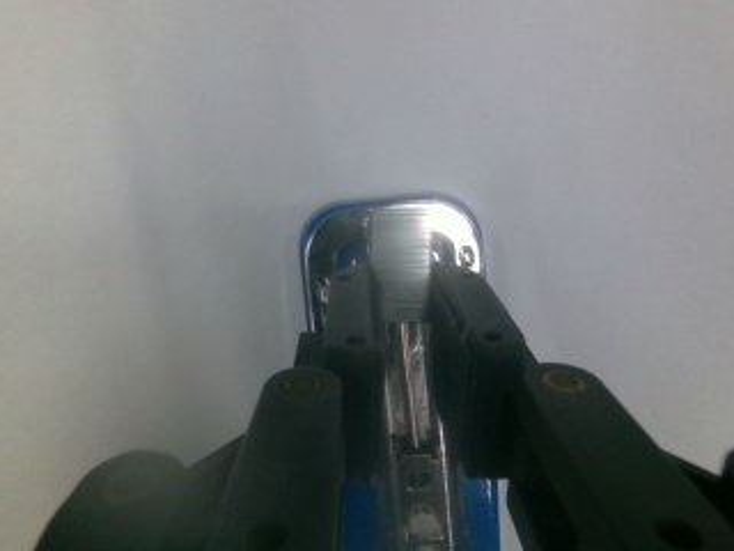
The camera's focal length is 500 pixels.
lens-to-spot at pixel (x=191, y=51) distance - 16.1 cm
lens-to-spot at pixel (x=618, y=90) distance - 16.3 cm
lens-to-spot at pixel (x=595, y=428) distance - 6.3 cm
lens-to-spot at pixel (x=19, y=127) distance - 16.1 cm
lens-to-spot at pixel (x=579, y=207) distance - 16.4 cm
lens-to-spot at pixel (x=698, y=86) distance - 16.3 cm
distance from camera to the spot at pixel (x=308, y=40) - 16.2 cm
